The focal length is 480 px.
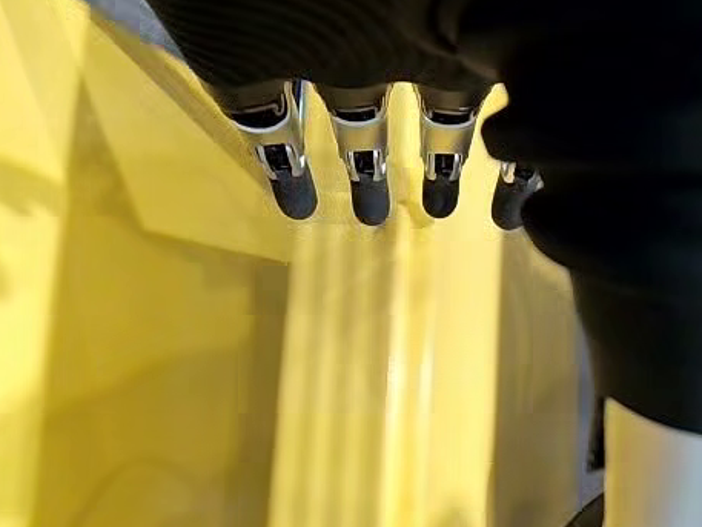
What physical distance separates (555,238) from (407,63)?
40 mm

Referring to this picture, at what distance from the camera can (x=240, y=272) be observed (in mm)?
528

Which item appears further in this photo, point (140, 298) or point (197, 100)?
point (197, 100)

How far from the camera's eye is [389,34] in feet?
0.251

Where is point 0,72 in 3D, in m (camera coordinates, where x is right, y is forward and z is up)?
(-0.258, 0.401, 0.139)

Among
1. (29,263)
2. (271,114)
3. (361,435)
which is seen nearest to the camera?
(271,114)

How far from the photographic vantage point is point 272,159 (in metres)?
0.143

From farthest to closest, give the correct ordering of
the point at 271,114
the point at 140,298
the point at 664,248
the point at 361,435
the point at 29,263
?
1. the point at 140,298
2. the point at 29,263
3. the point at 361,435
4. the point at 271,114
5. the point at 664,248

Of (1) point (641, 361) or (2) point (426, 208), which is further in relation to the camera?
(2) point (426, 208)

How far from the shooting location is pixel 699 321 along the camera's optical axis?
5.2cm

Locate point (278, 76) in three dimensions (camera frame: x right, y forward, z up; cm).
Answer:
(-1.3, 9.4, 3.4)

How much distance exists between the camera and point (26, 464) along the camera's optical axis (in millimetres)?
373

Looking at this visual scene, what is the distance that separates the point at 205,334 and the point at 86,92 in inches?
8.98

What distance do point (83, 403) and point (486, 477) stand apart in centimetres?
34.2

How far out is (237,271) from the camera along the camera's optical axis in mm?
524

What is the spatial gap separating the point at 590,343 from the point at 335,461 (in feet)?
0.357

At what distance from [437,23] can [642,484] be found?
0.071m

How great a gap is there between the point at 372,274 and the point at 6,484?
0.368m

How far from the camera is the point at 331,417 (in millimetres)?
155

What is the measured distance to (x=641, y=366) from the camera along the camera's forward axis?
5.9 centimetres

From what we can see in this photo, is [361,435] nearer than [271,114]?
No

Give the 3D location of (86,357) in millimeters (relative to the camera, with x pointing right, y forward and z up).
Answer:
(-215, 412, -78)

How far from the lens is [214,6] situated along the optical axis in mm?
80
